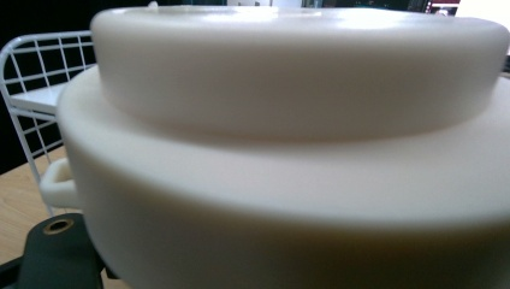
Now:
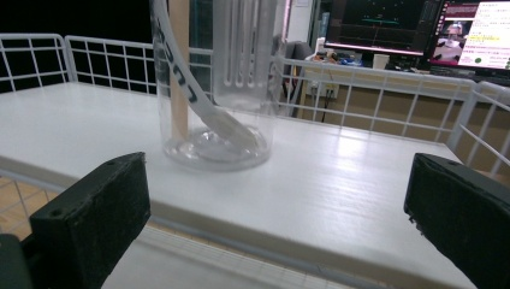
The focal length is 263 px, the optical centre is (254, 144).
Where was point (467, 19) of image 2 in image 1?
[452, 6]
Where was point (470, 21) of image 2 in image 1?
[455, 7]
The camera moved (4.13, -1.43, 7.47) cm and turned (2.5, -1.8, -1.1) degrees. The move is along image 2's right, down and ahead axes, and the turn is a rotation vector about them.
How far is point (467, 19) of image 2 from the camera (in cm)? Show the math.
In image 1: (452, 6)
Lens distortion: small
Corrected for the turn = (452, 6) rotated by (-2.5, 1.8, 1.1) degrees = (463, 21)
Parallax in x = 463 - 467 = -4 px, too small to triangulate
Estimated depth ≈ 140.0 cm
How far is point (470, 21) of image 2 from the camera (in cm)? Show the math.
In image 1: (455, 7)
Lens distortion: small
Corrected for the turn = (455, 7) rotated by (-2.5, 1.8, 1.1) degrees = (466, 22)
Parallax in x = 466 - 470 = -4 px, too small to triangulate
Estimated depth ≈ 139.8 cm
